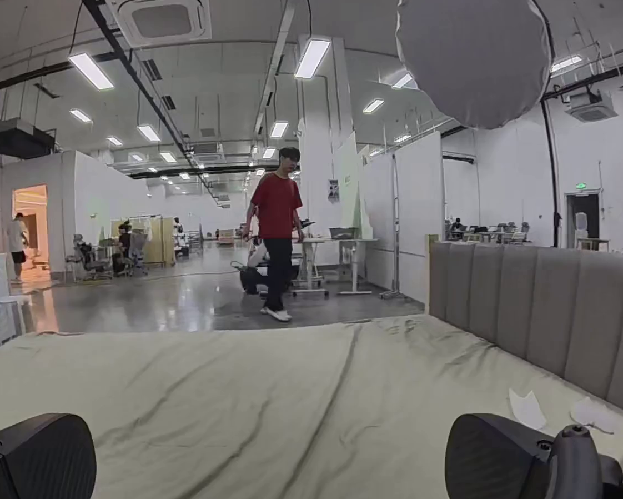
### From this vantage point, how far off is point (269,412), in feet?
2

### What distance separates point (269,412) from point (268,43), in feet?
25

### What distance is point (482,394) from the camera at, in feet?
2

### I'm checking: point (348,118) further than 40 feet from the camera? Answer yes or no.
no

### Need depth of point (128,183) from the camera. Give it in feet.
24

